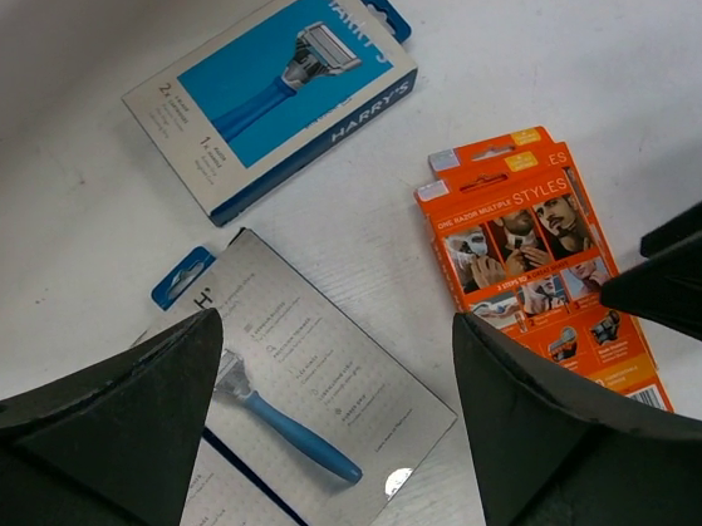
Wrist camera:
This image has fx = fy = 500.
Q1. Is it the spot at pixel (x=428, y=506) or the spot at pixel (x=599, y=417) that's farther from the camera?
A1. spot at pixel (x=428, y=506)

Q2. The spot at pixel (x=489, y=424) vs the spot at pixel (x=101, y=123), which is nearer the lens?
A2. spot at pixel (x=489, y=424)

Q3. Need the closer of the spot at pixel (x=569, y=186) and the spot at pixel (x=609, y=42) to the camera.
A3. spot at pixel (x=569, y=186)

Q4. Need depth of the spot at pixel (x=248, y=190) from the camera. Answer in cm. Number only.
A4. 35.0

Q5. How far is it from the spot at pixel (x=489, y=424) over to the spot at pixel (x=569, y=186), in cm? Number only.
A5. 26.2

